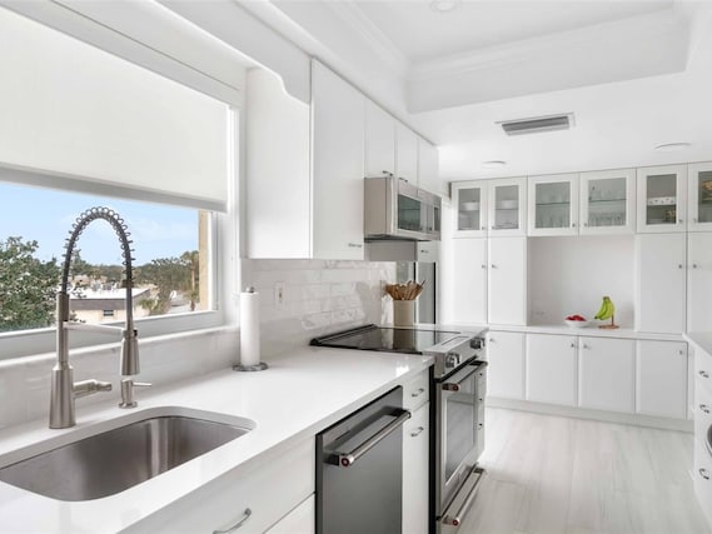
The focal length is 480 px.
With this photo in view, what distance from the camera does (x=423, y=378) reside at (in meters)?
2.15

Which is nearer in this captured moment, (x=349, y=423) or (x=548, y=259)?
(x=349, y=423)

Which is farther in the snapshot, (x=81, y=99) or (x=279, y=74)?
(x=279, y=74)

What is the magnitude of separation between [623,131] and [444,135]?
1110 mm

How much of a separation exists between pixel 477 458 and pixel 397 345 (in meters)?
1.03

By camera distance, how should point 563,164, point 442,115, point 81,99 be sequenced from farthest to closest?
1. point 563,164
2. point 442,115
3. point 81,99

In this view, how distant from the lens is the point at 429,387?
2216 millimetres

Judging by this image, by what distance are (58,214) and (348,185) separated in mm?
1271

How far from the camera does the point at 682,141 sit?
3.26 metres

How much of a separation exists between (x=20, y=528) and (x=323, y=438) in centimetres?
74

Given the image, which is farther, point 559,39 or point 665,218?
point 665,218

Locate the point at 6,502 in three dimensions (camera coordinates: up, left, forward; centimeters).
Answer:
(-43, 64, 87)

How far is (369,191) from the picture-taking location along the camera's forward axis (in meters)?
2.50

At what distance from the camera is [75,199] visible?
4.95 ft

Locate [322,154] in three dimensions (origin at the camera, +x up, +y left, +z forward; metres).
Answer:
(0.50, 0.15, 2.12)

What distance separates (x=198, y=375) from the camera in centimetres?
186

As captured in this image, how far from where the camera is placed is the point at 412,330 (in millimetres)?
2999

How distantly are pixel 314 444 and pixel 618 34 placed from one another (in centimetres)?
224

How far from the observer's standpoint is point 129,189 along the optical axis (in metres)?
1.65

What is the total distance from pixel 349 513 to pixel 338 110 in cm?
167

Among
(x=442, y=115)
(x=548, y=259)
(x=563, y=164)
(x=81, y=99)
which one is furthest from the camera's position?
(x=548, y=259)

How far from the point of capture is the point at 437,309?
16.5 ft

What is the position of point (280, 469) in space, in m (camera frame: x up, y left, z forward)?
(-0.51, 0.19, 1.20)
